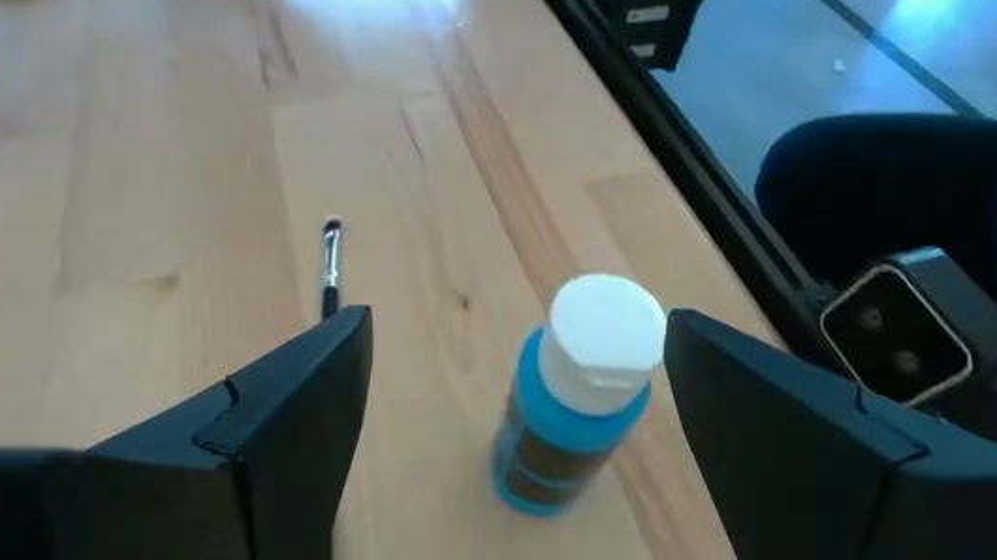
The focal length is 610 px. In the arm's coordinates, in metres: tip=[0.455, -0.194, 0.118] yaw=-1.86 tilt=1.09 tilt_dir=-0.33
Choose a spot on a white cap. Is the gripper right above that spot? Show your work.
White cap: at (578, 395)
Where the gripper would land: (464, 532)
Offset right in the picture: about 0.018 m
Offset up in the picture: about 0.005 m
Picture right, in the arm's axes = (cos(yaw), sin(yaw)) = (cos(-1.86), sin(-1.86)) = (-0.285, -0.958)
Picture up, in the arm's axes = (-sin(yaw), cos(yaw)) = (0.958, -0.285)
Move = offset right * picture right + offset up * picture up = 0.018 * (-0.285, -0.958) + 0.005 * (0.958, -0.285) = (0.000, -0.019) m
Goal = tip + move = (0.455, -0.194) + (0.000, -0.019) = (0.455, -0.213) m
Distance to move = sqrt(0.000^2 + (-0.019)^2) = 0.019 m
Lined up (within 0.02 m)? 0.019 < 0.02, so yes
